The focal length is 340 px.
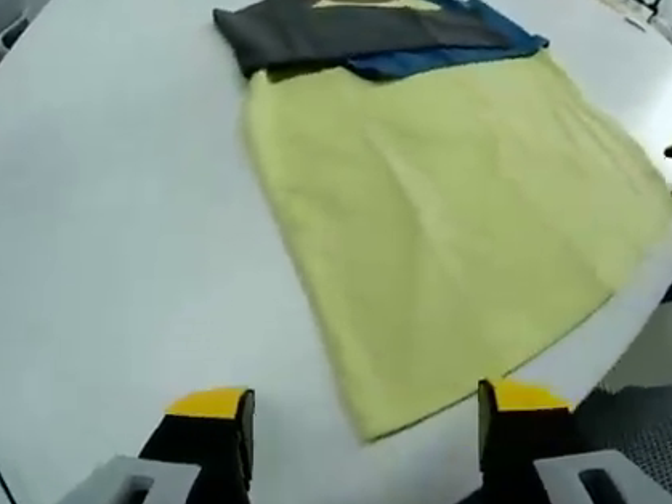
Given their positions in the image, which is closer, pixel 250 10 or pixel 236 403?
pixel 236 403

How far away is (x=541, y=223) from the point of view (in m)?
0.18

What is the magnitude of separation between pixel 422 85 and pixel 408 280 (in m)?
0.17

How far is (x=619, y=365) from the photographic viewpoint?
143 millimetres

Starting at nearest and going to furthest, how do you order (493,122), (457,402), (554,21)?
1. (457,402)
2. (493,122)
3. (554,21)

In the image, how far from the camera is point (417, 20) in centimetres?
29.3

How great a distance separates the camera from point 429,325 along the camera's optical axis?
15.3cm

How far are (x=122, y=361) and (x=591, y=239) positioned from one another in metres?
0.28

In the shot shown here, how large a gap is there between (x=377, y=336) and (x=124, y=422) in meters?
0.13

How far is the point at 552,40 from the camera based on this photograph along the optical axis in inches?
13.32

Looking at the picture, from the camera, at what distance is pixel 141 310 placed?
148 millimetres

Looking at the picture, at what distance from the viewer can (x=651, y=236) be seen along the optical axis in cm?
18.7

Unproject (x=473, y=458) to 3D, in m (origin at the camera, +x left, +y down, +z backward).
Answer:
(-0.059, 0.094, -0.123)

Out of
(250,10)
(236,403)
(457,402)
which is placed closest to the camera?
(236,403)

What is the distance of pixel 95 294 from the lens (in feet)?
0.49

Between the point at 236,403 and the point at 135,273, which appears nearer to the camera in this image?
the point at 236,403

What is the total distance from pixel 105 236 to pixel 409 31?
311mm

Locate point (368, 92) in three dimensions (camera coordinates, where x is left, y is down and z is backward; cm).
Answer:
(-2.2, -11.6, -22.9)

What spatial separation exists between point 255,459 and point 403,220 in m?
0.14

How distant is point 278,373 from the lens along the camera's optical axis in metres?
0.14

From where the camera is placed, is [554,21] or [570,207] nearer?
[570,207]

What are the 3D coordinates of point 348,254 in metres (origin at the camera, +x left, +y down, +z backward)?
(-0.006, 0.001, -0.168)

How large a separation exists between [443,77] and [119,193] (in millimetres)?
259
